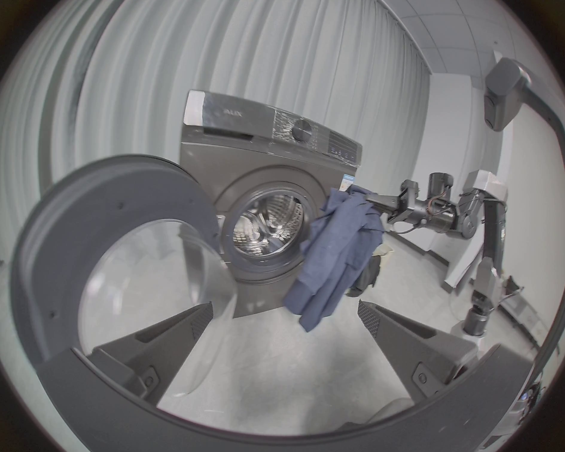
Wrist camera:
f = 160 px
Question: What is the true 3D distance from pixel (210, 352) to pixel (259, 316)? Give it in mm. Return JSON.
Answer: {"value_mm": 287}

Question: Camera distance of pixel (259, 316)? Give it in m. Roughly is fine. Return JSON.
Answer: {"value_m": 0.70}

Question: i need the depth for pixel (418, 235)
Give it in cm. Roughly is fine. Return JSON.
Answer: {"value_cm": 187}

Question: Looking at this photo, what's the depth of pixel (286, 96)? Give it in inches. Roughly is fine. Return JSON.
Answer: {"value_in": 31}

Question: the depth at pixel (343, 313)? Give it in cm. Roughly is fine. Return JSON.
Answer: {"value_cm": 81}

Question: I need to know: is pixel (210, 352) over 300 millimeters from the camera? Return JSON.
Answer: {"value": true}

